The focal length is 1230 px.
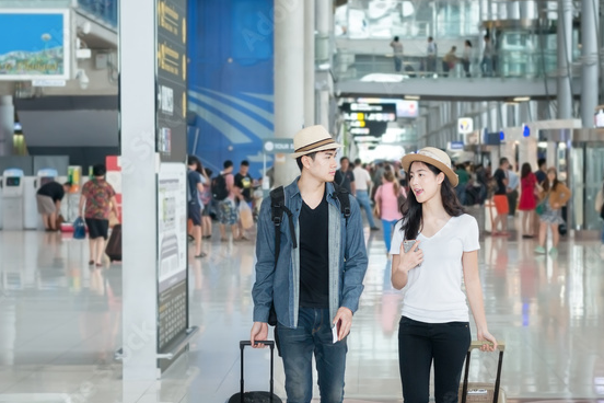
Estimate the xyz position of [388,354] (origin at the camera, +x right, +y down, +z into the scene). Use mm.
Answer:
(668, 1173, 9395)

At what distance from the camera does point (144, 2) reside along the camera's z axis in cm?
826

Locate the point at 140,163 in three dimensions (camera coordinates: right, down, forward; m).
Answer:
(-1.09, -0.25, 8.35)

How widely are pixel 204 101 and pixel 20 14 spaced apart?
8934 mm

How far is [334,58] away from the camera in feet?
141

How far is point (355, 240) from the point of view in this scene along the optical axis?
16.8 feet

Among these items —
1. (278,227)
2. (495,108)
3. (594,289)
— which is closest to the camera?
(278,227)

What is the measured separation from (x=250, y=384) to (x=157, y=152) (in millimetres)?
1694

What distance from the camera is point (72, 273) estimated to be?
661 inches

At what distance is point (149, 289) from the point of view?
8.41 meters

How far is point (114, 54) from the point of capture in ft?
94.1

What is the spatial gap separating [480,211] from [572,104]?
38.0 feet

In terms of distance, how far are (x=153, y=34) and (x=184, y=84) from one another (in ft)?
3.79

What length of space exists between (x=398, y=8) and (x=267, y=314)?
52530mm

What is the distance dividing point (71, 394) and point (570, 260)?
12435mm

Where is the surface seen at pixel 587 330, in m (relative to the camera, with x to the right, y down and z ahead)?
(2.52, 1.14, 10.72)

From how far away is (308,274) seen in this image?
508 cm

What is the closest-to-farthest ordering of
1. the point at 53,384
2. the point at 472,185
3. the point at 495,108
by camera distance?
the point at 53,384, the point at 472,185, the point at 495,108

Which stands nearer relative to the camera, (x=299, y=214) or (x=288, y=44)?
(x=299, y=214)

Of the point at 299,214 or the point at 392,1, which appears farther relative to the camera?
the point at 392,1

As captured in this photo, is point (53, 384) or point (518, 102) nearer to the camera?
point (53, 384)

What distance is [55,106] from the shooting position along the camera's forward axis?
117 ft

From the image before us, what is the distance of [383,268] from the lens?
683 inches
